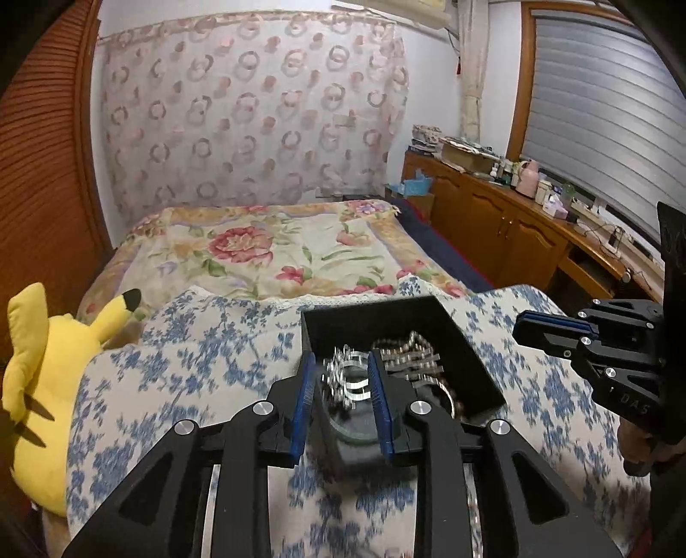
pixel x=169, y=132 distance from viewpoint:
4.2 ft
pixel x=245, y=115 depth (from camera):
4.7 ft
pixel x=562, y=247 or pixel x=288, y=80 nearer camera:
Pixel x=562, y=247
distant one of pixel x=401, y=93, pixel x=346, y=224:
Pixel x=401, y=93
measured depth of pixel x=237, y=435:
0.2 ft
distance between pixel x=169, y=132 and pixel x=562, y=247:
8.0 ft
